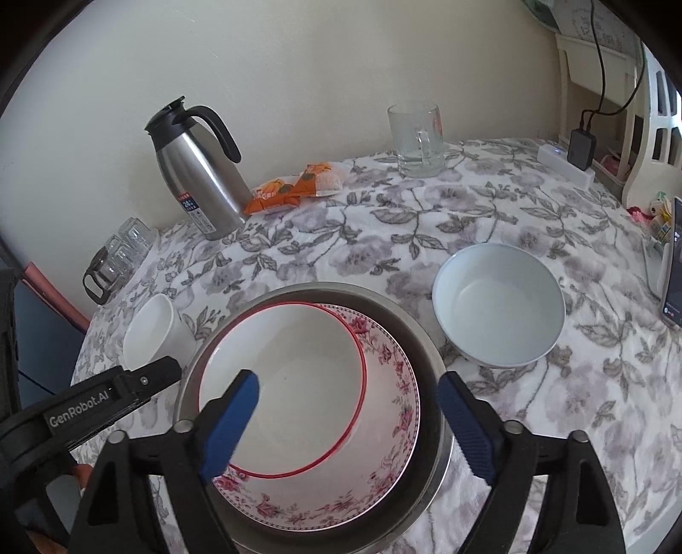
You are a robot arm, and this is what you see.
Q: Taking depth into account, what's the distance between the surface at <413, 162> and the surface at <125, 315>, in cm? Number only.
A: 64.0
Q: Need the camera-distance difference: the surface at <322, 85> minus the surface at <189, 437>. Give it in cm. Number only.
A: 31.0
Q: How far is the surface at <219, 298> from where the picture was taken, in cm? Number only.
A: 34.7
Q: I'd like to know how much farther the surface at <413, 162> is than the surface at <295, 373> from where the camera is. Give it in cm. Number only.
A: 14.5
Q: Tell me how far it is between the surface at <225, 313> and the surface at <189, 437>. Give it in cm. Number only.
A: 28.8
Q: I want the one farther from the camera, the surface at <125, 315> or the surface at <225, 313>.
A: surface at <125, 315>
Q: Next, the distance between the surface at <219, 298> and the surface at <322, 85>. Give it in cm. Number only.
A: 42.8
